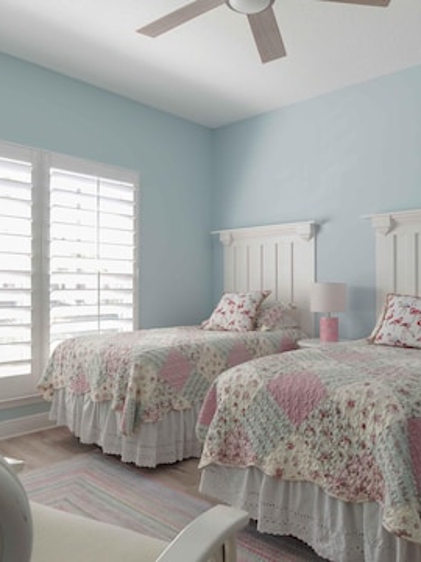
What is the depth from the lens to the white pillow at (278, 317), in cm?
408.2
